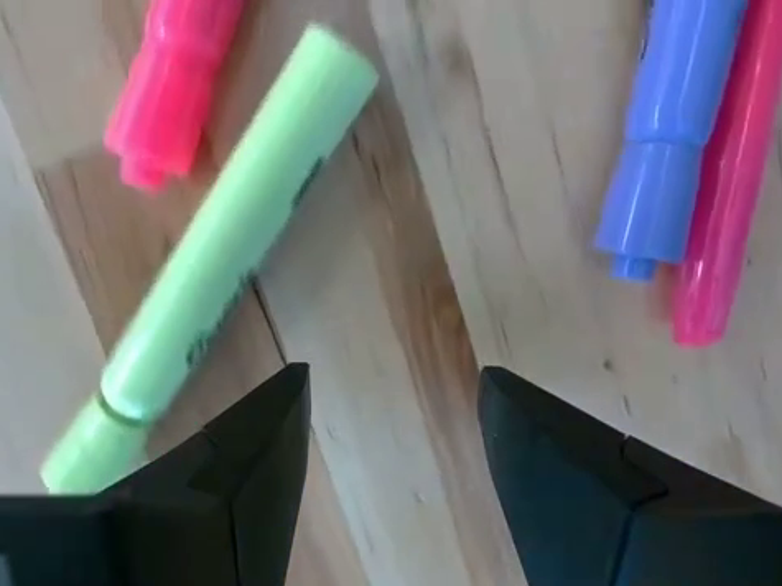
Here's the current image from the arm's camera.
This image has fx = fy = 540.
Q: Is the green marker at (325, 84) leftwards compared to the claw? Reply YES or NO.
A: YES
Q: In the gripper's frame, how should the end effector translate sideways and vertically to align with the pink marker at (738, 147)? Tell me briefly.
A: Shift 69 mm right and 48 mm up.
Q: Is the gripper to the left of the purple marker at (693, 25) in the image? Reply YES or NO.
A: YES
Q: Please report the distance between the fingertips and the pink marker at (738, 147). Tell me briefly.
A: Looks like 86 mm.
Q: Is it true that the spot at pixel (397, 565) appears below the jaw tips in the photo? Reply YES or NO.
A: YES.
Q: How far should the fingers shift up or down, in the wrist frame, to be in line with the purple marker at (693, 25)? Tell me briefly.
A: 71 mm up relative to the gripper axis.
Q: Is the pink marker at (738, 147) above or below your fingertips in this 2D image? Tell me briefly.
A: In the 2D image, the pink marker at (738, 147) is above the fingertips.
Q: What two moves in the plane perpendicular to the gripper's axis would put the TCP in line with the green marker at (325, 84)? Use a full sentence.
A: It's 16 mm left and 60 mm up in the gripper's frame.
